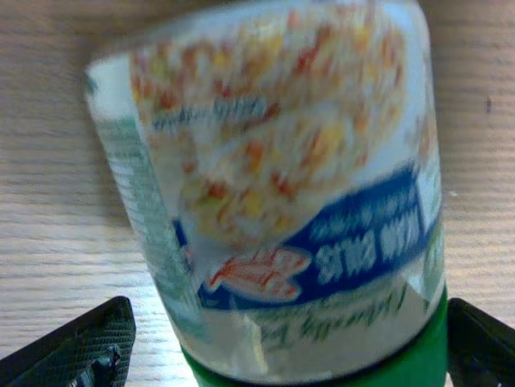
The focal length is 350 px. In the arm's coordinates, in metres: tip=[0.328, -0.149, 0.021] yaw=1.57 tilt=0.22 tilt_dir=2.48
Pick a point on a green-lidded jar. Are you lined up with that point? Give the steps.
Green-lidded jar: pixel (261, 103)
Spot straight below the gripper: (269, 264)
Offset right in the image: about -0.006 m
Offset up in the image: about 0.057 m
Image right, in the arm's axes = (cos(yaw), sin(yaw)) = (cos(1.57), sin(1.57)) = (0.001, 1.000)
Image up, in the arm's axes = (-sin(yaw), cos(yaw)) = (-1.000, 0.001)
Move = offset right * image right + offset up * image up = -0.006 * (0.001, 1.000) + 0.057 * (-1.000, 0.001) = (-0.057, -0.006) m
Target = tip + move = (0.328, -0.149) + (-0.057, -0.006) = (0.271, -0.155) m
Distance to move = sqrt((-0.057)^2 + (-0.006)^2) = 0.057 m
Lined up (within 0.02 m)? 0.057 >= 0.02, so no
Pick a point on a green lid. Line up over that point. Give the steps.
Green lid: pixel (413, 369)
Spot straight below the gripper: (269, 264)
Offset right in the image: about 0.024 m
Offset up in the image: about 0.003 m
Image right, in the arm's axes = (cos(yaw), sin(yaw)) = (cos(1.57), sin(1.57)) = (0.001, 1.000)
Image up, in the arm's axes = (-sin(yaw), cos(yaw)) = (-1.000, 0.001)
Move = offset right * image right + offset up * image up = 0.024 * (0.001, 1.000) + 0.003 * (-1.000, 0.001) = (-0.003, 0.024) m
Target = tip + move = (0.328, -0.149) + (-0.003, 0.024) = (0.325, -0.125) m
Distance to move = sqrt((-0.003)^2 + 0.024^2) = 0.024 m
Lined up already (within 0.02 m)? 0.024 >= 0.02, so no
